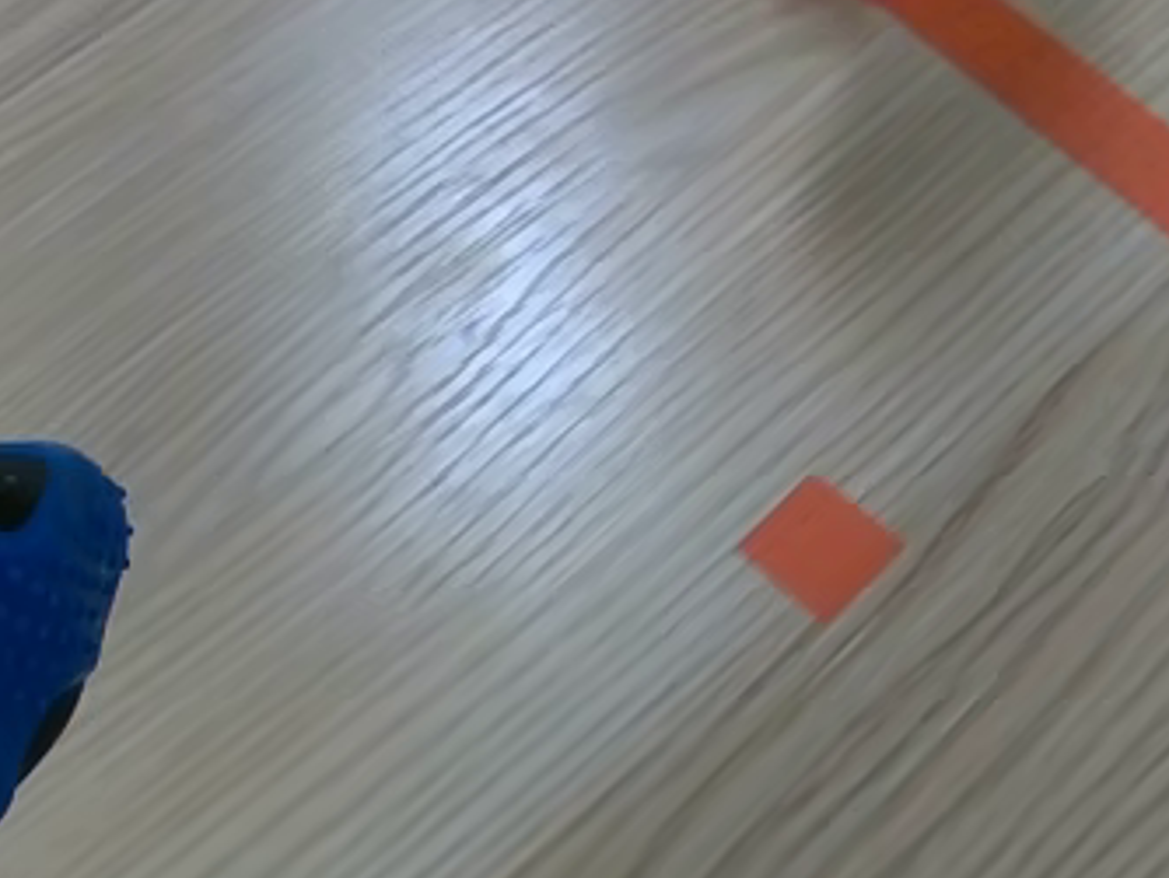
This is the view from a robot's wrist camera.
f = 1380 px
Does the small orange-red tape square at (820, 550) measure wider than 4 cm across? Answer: no
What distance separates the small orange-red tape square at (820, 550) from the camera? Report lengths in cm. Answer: The camera is 22.9 cm from the small orange-red tape square at (820, 550).
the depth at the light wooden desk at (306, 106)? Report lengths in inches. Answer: I'd estimate 10.5 in.
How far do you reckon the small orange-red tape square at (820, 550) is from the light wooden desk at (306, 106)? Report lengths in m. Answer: The distance is about 0.130 m.
